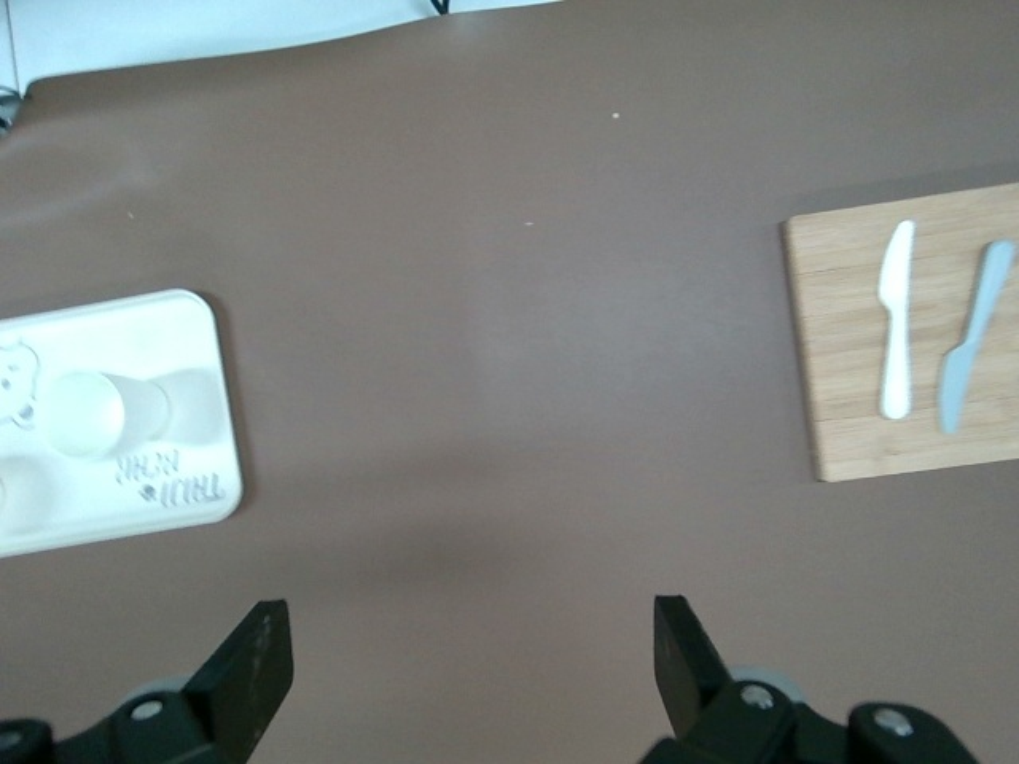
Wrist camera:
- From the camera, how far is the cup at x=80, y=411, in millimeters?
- about 513 mm
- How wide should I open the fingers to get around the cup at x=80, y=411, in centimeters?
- about 7 cm
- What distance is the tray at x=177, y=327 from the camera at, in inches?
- about 23 in
